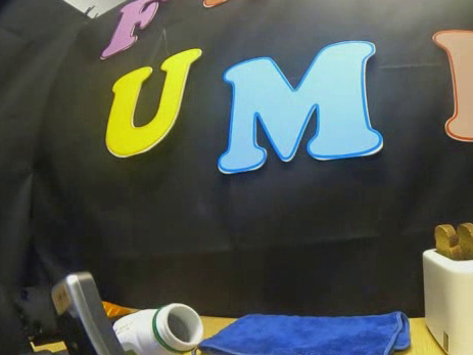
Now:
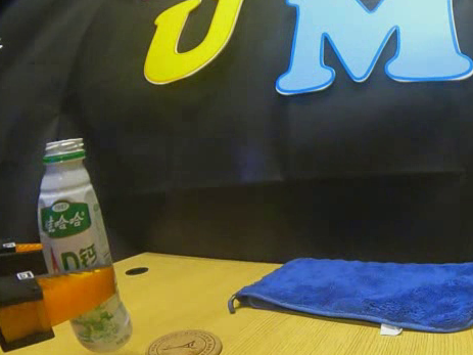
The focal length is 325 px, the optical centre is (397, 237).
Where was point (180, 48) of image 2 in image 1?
[136, 121]
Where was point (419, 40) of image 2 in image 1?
[335, 118]
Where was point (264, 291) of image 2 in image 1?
[219, 342]
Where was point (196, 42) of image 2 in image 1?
[149, 116]
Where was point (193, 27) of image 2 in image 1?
[146, 99]
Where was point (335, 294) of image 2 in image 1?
[273, 345]
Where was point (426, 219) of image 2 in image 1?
[351, 277]
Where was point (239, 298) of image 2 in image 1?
[200, 348]
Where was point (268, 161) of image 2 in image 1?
[216, 231]
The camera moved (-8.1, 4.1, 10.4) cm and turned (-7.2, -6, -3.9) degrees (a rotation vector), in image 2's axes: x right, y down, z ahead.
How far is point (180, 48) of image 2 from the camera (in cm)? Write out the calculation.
Same point in image 1: (136, 121)
Lens distortion: too large to triangulate
Estimated depth: about 48.6 cm
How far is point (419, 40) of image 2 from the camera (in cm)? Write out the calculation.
Same point in image 1: (335, 118)
Lens distortion: too large to triangulate
Estimated depth: about 48.6 cm
